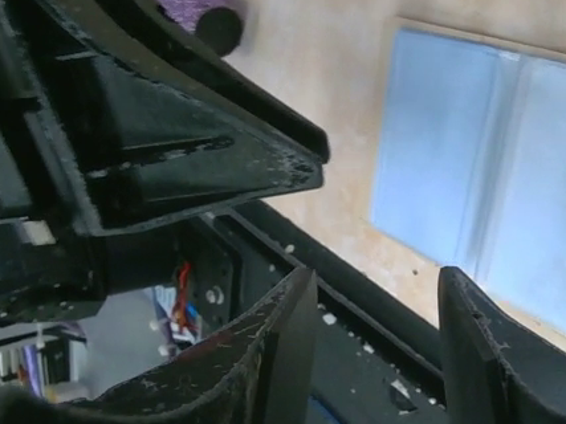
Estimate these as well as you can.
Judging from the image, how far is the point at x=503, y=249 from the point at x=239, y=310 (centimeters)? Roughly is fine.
25 cm.
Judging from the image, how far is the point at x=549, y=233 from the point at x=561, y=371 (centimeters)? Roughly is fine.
14 cm.
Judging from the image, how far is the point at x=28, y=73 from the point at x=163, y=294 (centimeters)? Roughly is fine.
38 cm.
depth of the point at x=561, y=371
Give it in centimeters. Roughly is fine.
8 cm.
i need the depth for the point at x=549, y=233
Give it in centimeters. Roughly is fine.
20 cm.
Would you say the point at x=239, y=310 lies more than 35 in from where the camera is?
No.
